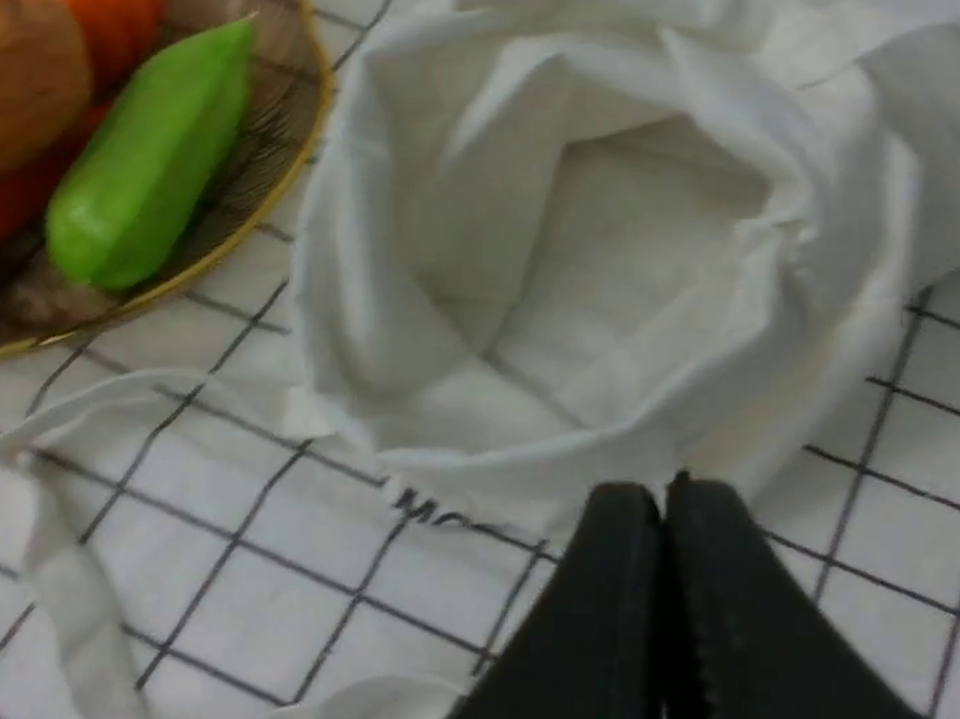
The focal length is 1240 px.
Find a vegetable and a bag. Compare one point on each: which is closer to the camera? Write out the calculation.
Vegetable: pixel (123, 204), depth ≈ 45.0 cm
Bag: pixel (659, 173), depth ≈ 51.6 cm
Compare the depths: 45.0 < 51.6
Closer to the camera: vegetable
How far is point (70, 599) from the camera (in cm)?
40.6
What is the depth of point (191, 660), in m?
0.399
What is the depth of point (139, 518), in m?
0.426
